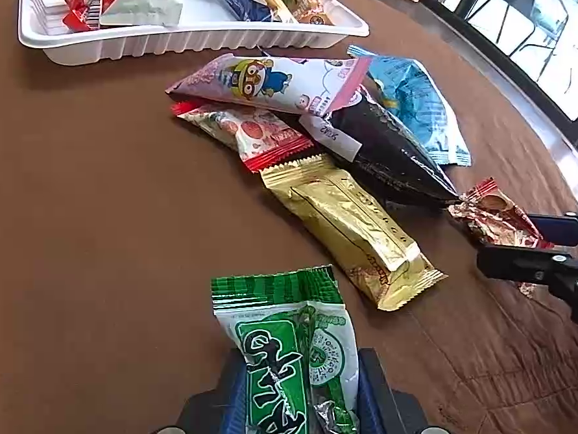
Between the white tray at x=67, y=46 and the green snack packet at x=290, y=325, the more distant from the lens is the white tray.
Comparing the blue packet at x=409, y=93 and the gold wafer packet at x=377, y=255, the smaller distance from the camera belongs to the gold wafer packet.
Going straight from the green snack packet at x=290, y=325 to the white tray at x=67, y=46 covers 0.234 m.
